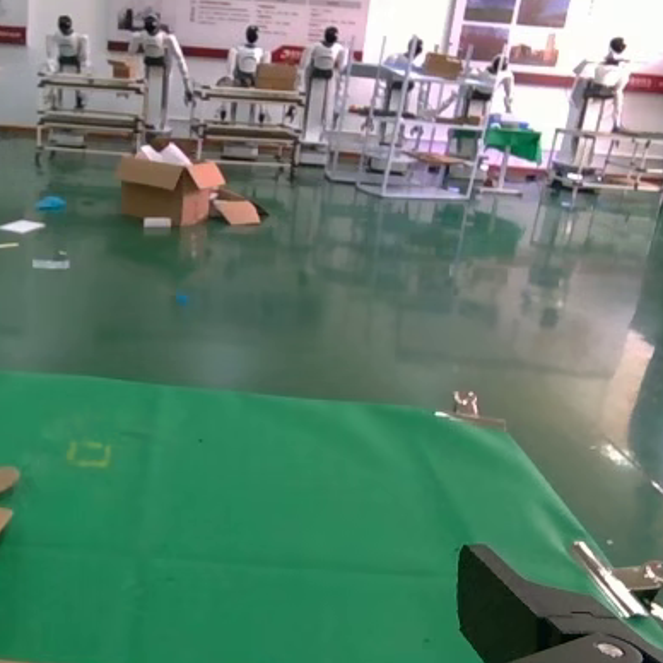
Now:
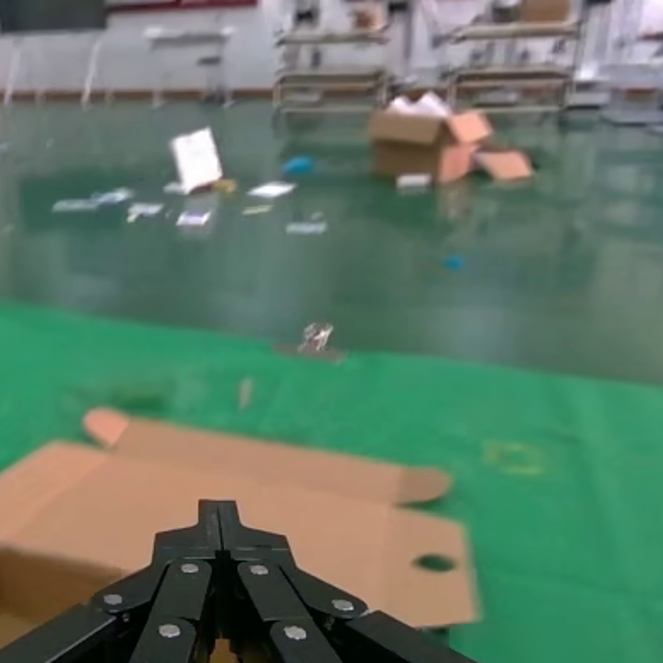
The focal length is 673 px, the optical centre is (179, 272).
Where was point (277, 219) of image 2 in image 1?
[24, 255]
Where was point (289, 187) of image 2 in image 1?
[41, 224]
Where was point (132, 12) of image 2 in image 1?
out of view
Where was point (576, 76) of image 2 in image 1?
[302, 138]
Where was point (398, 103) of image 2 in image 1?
[146, 150]
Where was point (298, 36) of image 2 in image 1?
[60, 79]
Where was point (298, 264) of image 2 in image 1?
[41, 299]
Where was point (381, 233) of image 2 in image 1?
[125, 270]
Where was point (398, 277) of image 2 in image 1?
[135, 312]
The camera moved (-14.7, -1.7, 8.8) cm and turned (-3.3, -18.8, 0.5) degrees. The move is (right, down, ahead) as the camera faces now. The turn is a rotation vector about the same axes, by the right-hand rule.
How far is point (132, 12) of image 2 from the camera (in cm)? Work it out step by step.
Same point in image 1: out of view, so can't triangulate
Depth by eye ≈ 752.2 cm
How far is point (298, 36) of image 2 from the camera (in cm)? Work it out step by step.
Same point in image 1: (60, 79)
Lens distortion: small
Without the rotation = (60, 79) rotated by (3.3, 18.8, -0.5) degrees = (281, 37)
Parallax in x = 281 − 298 = -17 px
Pixels from centre = 281 − 179 = 102 px
Depth = (focal length × move right − pixels from centre × move ahead) / parallax = (673 × (-14.7) − 102 × 8.8) / (-17) = (-9893.1 − 897.6) / (-17) = -10790.7 / (-17) = 634.7 cm
